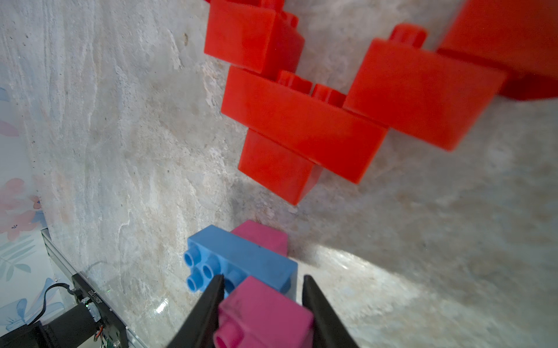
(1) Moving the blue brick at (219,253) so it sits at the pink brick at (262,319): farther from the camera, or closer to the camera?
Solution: closer
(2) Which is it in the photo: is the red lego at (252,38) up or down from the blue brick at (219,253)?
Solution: up
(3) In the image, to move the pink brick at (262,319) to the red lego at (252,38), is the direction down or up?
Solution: up
